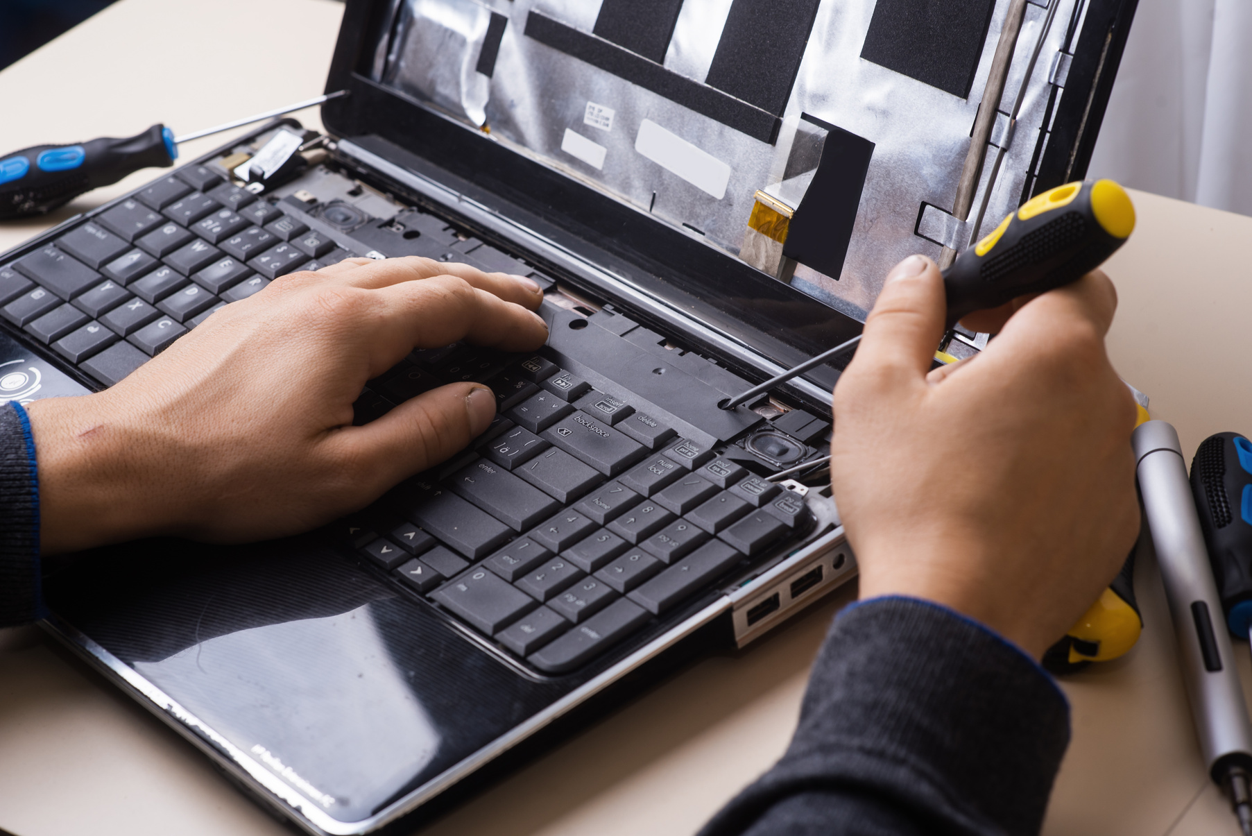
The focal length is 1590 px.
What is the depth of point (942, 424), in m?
0.441
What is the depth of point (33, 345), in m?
0.588
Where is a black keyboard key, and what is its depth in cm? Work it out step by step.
Location: (590, 637)
Edge pixels: (537, 667), (642, 608)
Size in pixels = √((642 - 537)² + (667 - 608)²) = 120 px
Physical size ≈ 3.5 cm
Distance from the camera = focal length · physical size / size in pixels = 1590 · 3.5 / 120 = 46.4 cm
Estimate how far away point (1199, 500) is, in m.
0.530
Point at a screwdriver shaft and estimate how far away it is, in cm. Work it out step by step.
Location: (262, 116)
Edge pixels: (174, 141), (347, 91)
Size in pixels = √((347 - 174)² + (141 - 91)²) = 180 px
Physical size ≈ 8.0 cm
Distance from the camera = focal length · physical size / size in pixels = 1590 · 8.0 / 180 = 70.7 cm
